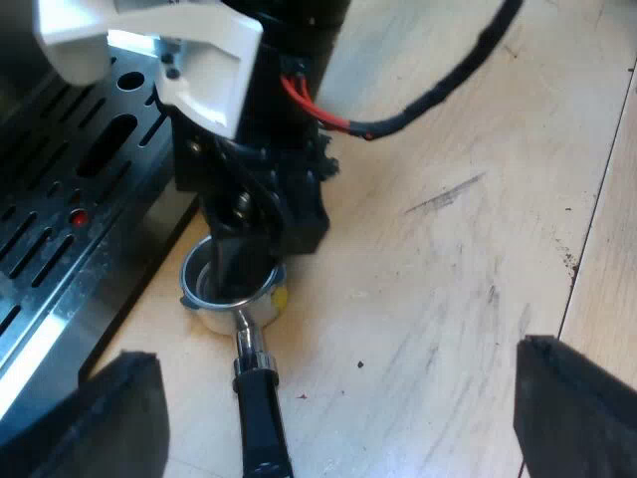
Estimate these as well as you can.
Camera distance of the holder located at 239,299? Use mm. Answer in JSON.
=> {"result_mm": 334}
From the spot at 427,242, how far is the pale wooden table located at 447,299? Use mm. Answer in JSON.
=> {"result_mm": 44}
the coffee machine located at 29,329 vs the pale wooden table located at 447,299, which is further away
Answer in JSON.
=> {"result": "pale wooden table"}
